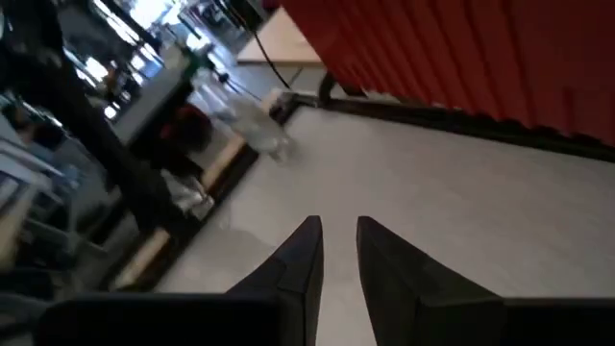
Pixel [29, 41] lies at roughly 39.0 centimetres from the camera.
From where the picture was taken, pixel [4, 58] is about 38.6 centimetres away.
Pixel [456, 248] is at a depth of 32.3 centimetres.
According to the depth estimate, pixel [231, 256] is 54.9 centimetres from the camera.
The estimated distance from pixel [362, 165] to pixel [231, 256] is 27.9 centimetres.
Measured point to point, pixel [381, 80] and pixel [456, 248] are 27.1 centimetres apart.
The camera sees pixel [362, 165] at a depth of 48.4 centimetres.
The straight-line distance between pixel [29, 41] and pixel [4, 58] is 3.6 centimetres.
